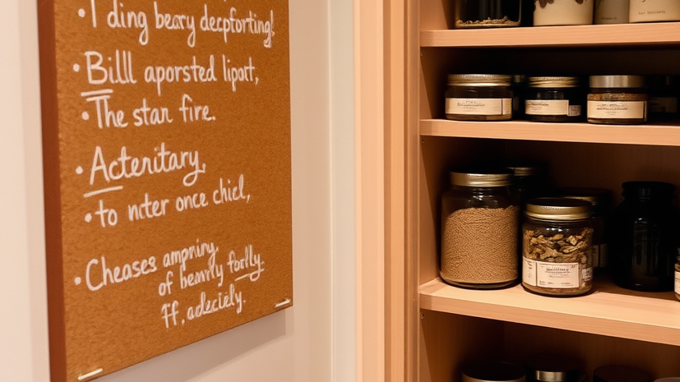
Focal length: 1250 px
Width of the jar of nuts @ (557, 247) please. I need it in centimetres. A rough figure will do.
8 cm
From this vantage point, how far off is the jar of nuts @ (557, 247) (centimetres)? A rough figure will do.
155 cm
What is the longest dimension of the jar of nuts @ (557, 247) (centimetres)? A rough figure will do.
12 cm
